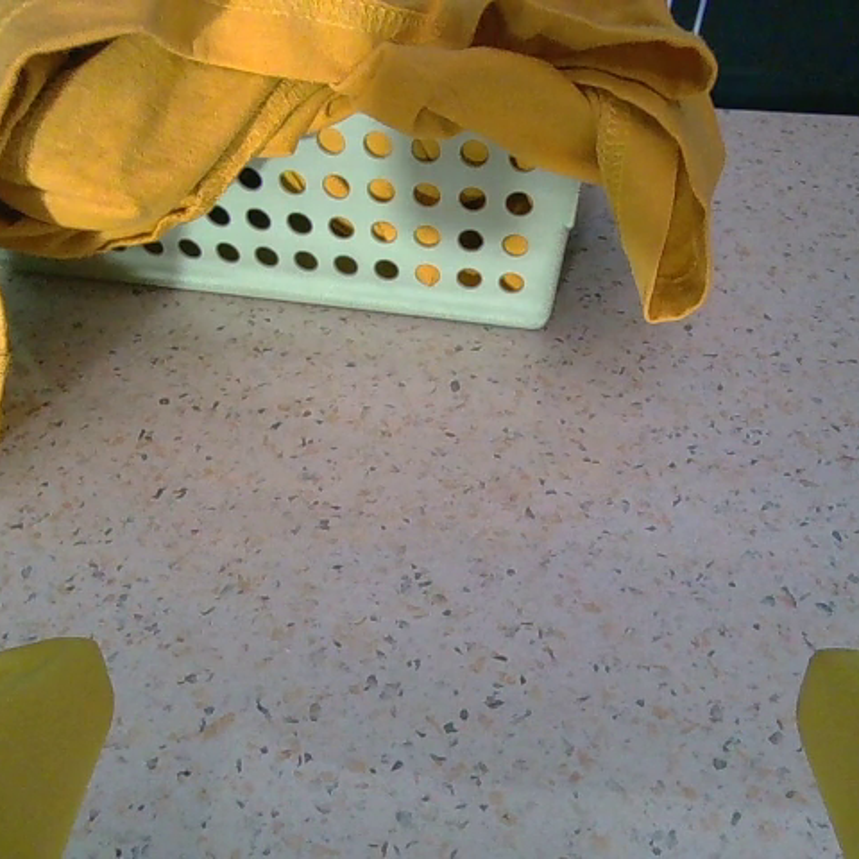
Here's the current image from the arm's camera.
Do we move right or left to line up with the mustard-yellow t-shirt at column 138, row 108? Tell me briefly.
Hmm, left.
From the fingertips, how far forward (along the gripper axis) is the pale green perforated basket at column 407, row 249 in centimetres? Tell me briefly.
Around 17 centimetres to go.
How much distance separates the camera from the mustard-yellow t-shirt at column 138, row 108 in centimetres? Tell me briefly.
Approximately 16 centimetres.
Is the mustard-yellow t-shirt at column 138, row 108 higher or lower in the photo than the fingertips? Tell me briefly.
The mustard-yellow t-shirt at column 138, row 108 is higher in the photo.
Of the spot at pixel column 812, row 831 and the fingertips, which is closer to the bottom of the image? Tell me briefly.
The spot at pixel column 812, row 831 is nearer the bottom of the image than the fingertips.
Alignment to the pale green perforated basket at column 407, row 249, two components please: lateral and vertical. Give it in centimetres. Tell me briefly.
It needs 2 centimetres to the left and 2 centimetres up.
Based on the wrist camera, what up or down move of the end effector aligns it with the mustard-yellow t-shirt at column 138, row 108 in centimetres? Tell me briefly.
I'd say 7 centimetres up.
